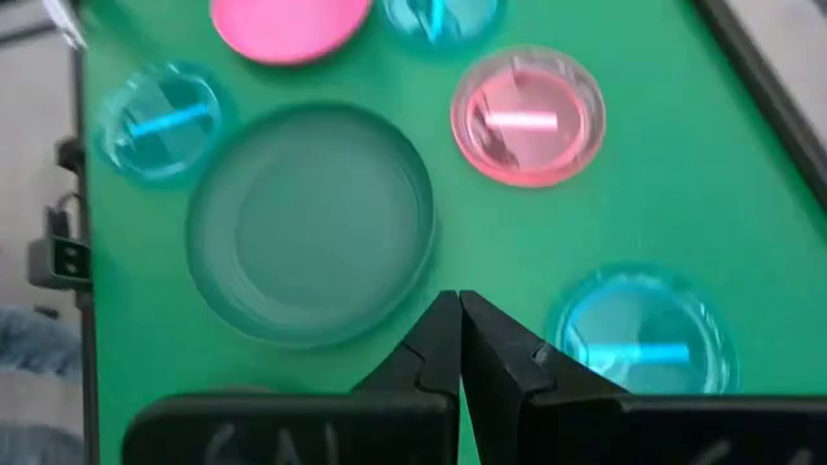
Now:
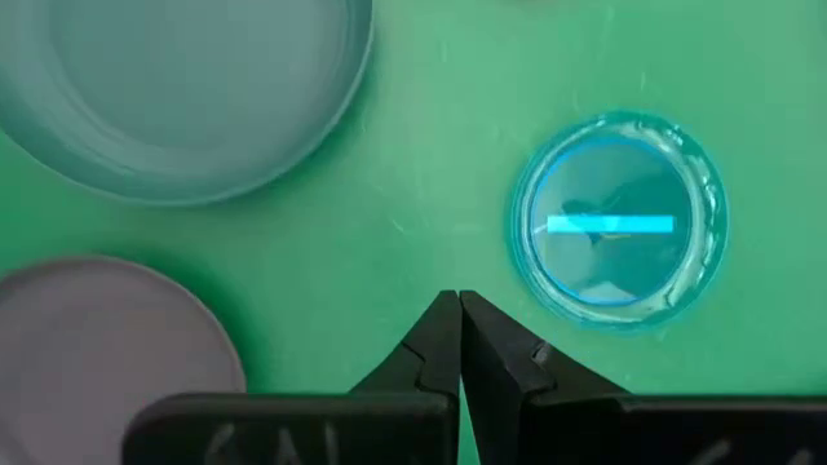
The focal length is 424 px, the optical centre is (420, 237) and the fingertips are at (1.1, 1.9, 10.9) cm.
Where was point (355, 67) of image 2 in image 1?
[425, 245]
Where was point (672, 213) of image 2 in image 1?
[685, 344]
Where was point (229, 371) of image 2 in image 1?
out of view
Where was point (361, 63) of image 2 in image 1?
[428, 242]
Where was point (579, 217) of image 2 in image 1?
[605, 347]
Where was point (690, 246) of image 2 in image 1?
[707, 371]
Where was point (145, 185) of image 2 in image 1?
[280, 333]
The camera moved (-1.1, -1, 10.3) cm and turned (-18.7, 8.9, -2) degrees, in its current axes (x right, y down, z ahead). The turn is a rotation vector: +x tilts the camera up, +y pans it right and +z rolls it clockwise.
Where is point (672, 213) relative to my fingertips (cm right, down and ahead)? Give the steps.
In image 1: (685, 344)
Lens distortion: small
Without the rotation = (685, 344) rotated by (18.7, -8.9, 2) degrees = (594, 208)
Disparity in x = 594 − 672 = -78 px
Pixels from centre = 594 − 420 = 174 px
Depth = (focal length × move right − pixels from centre × move ahead) / disparity = (424 × (-1.1) − 174 × 10.3) / (-78) = (-466.4 − 1792.2) / (-78) = -2258.6 / (-78) = 29.0 cm
Right of the camera ≈ 17.4 cm
Down from the camera ≈ -1.6 cm
Offset = (right, down, depth) − fingertips = (17.4, -1.6, 29.0) − (1.1, 1.9, 10.9) = (16.3, -3.5, 18.1) cm
Between the fingers? no
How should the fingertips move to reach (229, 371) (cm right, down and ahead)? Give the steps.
In image 1: out of view, so can't triangulate
Depth by eye ≈ 26.9 cm
Right of the camera = (x − centre x) × depth / focal length = (229 − 420) × 26.9 / 424 = -12.1 cm
Down from the camera = (y − centre y) × depth / focal length = (371 − 237) × 26.9 / 424 = 8.5 cm
Offset = (right, down, depth) − fingertips = (-12.1, 8.5, 26.9) − (1.1, 1.9, 10.9) = (-13.2, 6.6, 16.0) cm
Between the fingers? no
